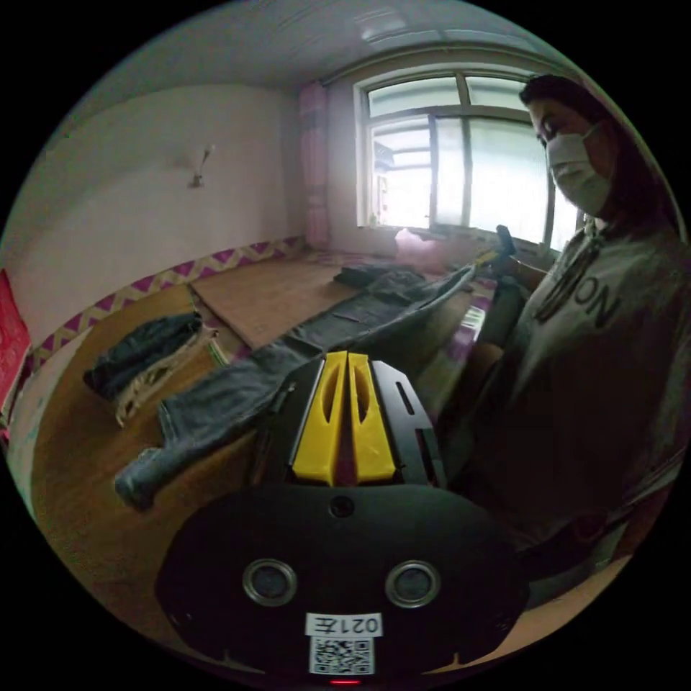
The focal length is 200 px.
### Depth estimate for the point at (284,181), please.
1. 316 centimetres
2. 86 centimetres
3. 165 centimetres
3

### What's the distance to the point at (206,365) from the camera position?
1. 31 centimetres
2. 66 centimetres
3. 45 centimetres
3

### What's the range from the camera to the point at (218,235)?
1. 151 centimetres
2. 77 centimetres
1

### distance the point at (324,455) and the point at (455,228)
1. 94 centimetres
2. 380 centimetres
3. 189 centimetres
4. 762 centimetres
3

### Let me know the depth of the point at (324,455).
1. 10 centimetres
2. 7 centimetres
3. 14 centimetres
2

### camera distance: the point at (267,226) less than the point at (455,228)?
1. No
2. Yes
1

